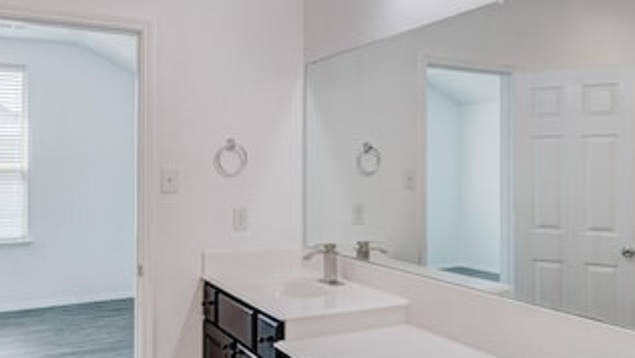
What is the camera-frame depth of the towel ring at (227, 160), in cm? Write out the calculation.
Opposite edges: (242, 146), (218, 174)
True size across the line of sight ≈ 18.3 cm
Apparent size = √((242 − 218)² + (174 − 146)²) = 37 px
Focal length ≈ 590 px
Distance = focal length × true size / apparent size = 590 × 18.3 / 37 = 291.8 cm
